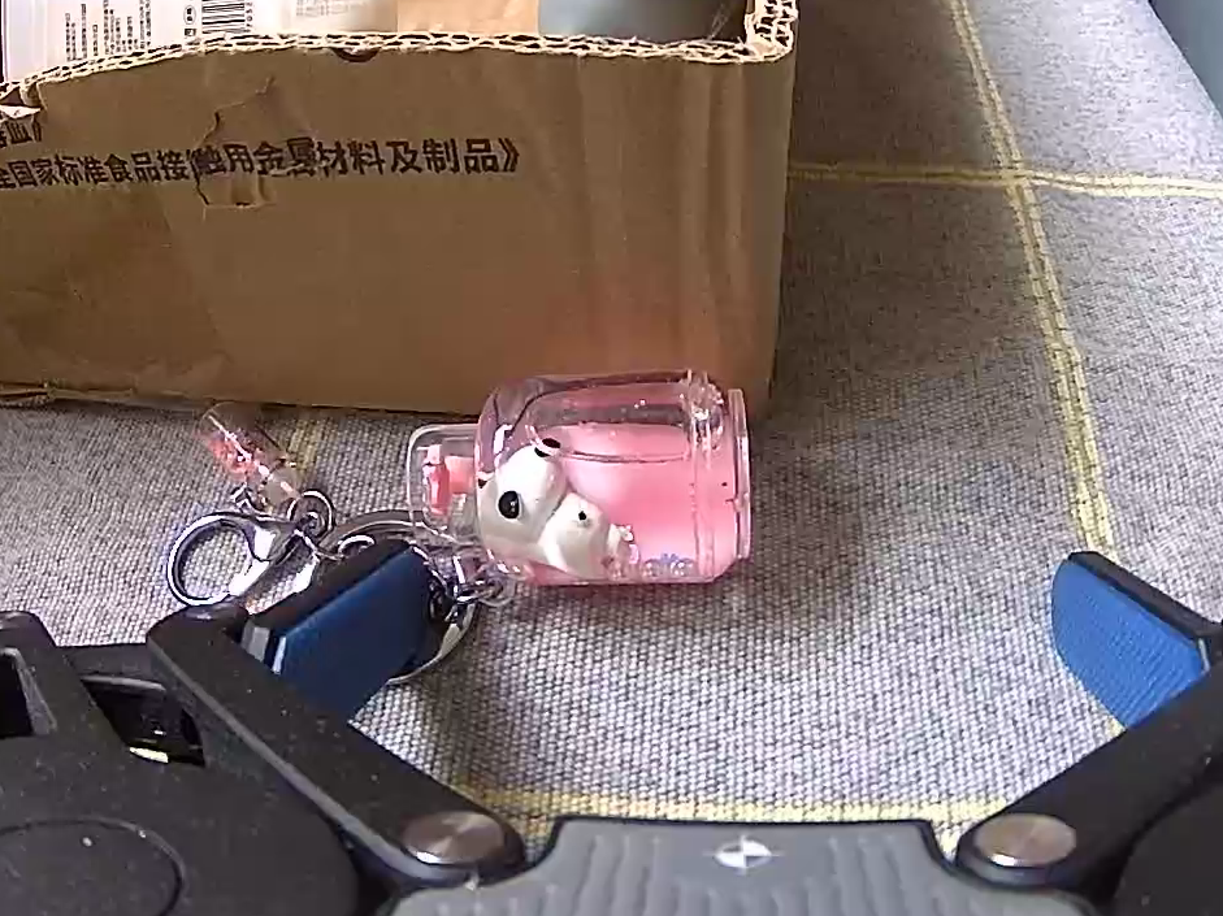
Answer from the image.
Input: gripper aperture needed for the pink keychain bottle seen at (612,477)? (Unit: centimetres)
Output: The pink keychain bottle seen at (612,477) has a width of 3.1 cm.
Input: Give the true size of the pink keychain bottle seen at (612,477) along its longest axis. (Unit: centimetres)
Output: Measured end to end, the pink keychain bottle seen at (612,477) is approximately 5.2 cm.
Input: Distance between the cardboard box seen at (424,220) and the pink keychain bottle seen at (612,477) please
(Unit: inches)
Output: The distance of the cardboard box seen at (424,220) from the pink keychain bottle seen at (612,477) is about 1.8 in.
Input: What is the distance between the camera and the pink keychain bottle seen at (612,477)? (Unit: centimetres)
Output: The pink keychain bottle seen at (612,477) sits 13.8 cm from the camera.
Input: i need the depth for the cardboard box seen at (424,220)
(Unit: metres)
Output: The cardboard box seen at (424,220) has a depth from the camera of 0.136 m.
